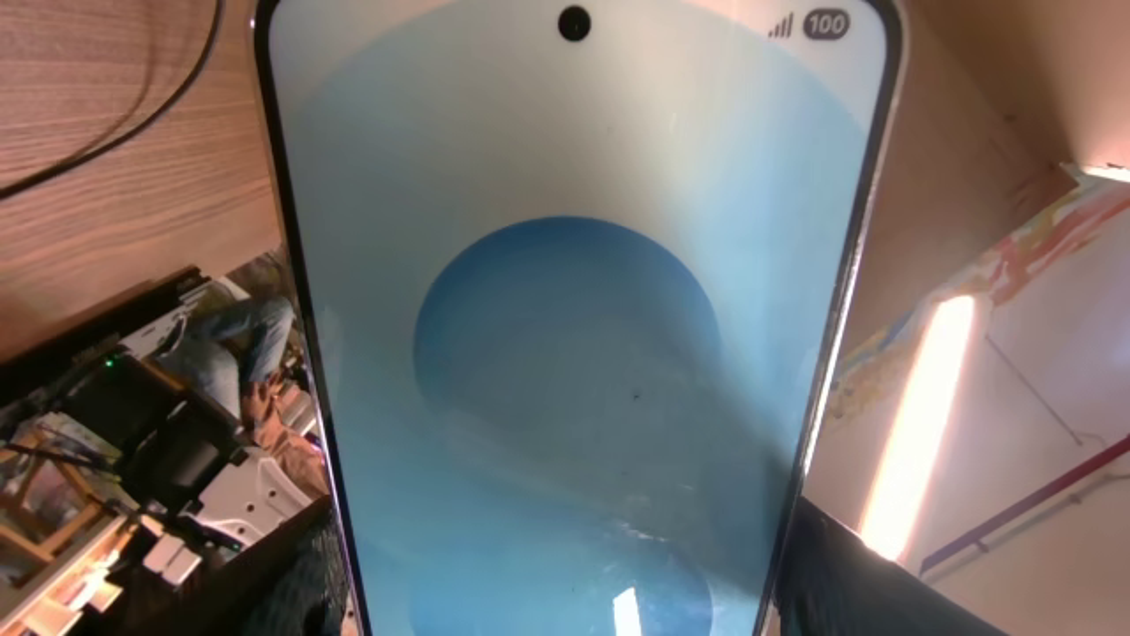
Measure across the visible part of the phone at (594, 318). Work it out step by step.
Actual size ~ 7.1 cm
Edges: (302, 318), (843, 318)
Apparent size = 843 - 302 = 541 px
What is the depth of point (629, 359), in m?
0.08
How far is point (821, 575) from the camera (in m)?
0.07
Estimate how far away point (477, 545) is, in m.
0.09
